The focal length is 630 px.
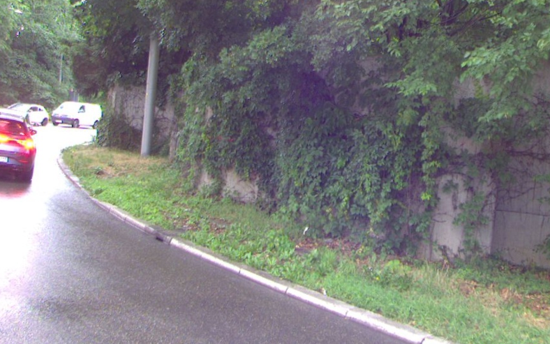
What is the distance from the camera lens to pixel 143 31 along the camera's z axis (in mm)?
21859

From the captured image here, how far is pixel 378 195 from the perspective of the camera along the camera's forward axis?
892cm

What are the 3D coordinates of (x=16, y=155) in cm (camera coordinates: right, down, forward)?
(-562, -36, 1421)

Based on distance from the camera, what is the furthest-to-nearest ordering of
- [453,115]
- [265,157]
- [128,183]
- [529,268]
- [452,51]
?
1. [128,183]
2. [265,157]
3. [529,268]
4. [453,115]
5. [452,51]

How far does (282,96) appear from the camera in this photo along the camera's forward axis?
9.68m

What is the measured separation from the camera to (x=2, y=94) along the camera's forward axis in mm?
63687

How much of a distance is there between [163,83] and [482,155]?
17.8m

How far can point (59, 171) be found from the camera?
60.8 feet

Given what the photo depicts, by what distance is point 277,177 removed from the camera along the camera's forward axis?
11.9 meters

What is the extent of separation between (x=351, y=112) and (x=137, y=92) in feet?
55.8

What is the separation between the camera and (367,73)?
9400 mm

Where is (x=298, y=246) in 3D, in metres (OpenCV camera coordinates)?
(0.37, 1.08, 9.46)

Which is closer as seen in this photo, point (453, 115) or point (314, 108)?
point (453, 115)

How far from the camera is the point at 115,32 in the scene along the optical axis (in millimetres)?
25196

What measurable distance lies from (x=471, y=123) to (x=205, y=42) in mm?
4660

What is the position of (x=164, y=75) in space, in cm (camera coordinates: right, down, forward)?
(-443, -375, 2578)

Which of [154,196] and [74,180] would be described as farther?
[74,180]

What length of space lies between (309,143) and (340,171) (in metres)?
0.68

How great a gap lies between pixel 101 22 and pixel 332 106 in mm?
14645

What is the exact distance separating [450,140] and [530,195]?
184 cm

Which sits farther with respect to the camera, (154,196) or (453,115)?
(154,196)

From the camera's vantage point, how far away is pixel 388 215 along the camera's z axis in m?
8.93

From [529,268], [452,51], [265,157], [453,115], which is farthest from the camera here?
[265,157]
